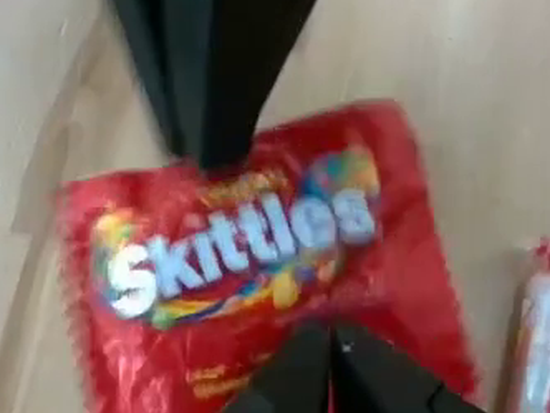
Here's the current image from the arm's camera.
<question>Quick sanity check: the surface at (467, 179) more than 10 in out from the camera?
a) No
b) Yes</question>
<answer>a) No</answer>
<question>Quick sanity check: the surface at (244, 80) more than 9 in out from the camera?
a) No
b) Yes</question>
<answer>a) No</answer>
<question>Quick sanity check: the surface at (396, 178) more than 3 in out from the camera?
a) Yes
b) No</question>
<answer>a) Yes</answer>
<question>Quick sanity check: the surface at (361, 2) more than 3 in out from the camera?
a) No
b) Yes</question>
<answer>b) Yes</answer>
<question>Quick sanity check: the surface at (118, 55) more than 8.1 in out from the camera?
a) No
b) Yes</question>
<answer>a) No</answer>
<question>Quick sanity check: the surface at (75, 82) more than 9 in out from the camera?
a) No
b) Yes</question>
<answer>a) No</answer>
